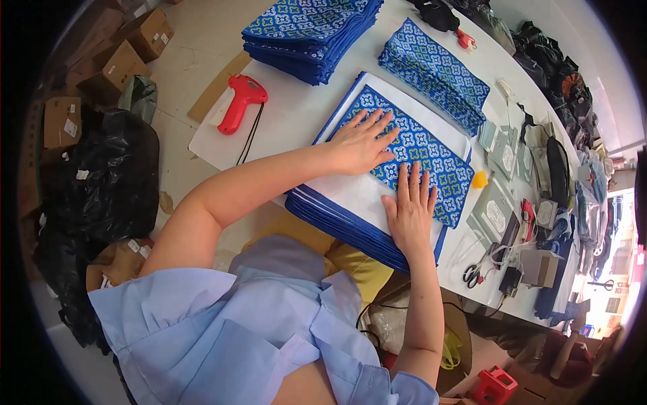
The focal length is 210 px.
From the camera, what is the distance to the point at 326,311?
0.259 metres

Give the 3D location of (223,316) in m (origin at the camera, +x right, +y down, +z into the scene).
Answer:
(-0.100, 0.108, 0.146)

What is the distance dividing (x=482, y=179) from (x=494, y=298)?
0.351 metres

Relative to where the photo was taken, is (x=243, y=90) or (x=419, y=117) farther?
(x=419, y=117)

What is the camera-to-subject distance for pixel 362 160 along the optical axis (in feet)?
1.005

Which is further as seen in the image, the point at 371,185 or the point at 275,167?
the point at 371,185

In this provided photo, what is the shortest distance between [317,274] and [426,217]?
24.7cm

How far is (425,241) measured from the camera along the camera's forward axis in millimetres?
304

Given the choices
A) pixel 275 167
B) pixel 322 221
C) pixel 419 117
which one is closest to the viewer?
pixel 275 167

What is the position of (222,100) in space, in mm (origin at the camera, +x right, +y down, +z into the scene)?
(-219, -191, 336)

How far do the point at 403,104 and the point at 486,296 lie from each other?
0.547 m

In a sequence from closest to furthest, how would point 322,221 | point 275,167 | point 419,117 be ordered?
point 275,167, point 322,221, point 419,117

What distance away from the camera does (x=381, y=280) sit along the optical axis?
53.8cm

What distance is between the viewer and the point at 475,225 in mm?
413

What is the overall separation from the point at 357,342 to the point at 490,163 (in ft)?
1.724

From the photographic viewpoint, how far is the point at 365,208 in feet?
1.130

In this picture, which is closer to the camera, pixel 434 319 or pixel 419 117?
pixel 434 319

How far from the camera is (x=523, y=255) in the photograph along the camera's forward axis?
442mm

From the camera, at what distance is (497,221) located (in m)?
0.417

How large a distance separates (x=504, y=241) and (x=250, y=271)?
0.634m

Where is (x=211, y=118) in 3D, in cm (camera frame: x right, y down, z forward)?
(-23.6, -15.3, 32.9)

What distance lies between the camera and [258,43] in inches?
10.01

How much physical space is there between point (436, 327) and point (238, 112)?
524 mm
